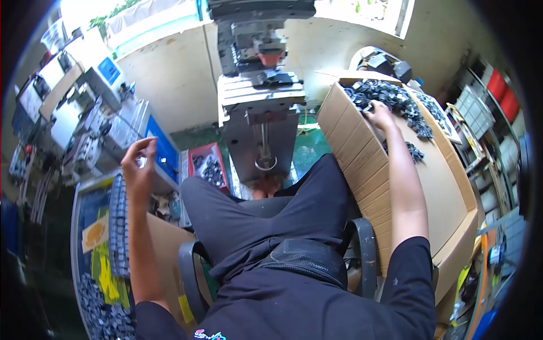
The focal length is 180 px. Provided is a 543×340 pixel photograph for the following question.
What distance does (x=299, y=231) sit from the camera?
19.33 inches

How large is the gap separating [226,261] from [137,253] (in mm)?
259

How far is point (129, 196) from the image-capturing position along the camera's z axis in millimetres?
251

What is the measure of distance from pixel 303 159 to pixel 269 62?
42.13 inches

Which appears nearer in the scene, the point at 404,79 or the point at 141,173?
the point at 141,173

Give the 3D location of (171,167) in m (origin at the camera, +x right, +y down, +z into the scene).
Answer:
(-0.594, -0.058, 0.989)

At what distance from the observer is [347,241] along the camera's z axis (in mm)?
550

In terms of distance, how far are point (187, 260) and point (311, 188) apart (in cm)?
44.4

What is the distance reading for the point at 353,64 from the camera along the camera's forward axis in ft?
3.589

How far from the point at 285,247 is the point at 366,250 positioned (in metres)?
0.237

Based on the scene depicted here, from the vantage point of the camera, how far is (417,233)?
0.647ft

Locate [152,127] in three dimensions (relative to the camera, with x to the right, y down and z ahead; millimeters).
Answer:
(-645, -280, 822)

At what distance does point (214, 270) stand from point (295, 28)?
1.368 m

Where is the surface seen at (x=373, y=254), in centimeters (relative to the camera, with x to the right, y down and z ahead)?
(30.8, 22.0, 38.8)

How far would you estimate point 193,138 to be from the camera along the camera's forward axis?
4.835 ft

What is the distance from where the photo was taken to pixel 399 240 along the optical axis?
0.226 metres

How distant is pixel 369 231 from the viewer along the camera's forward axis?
41.8 centimetres

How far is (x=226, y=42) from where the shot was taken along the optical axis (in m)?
0.494

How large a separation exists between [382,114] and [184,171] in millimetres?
1261
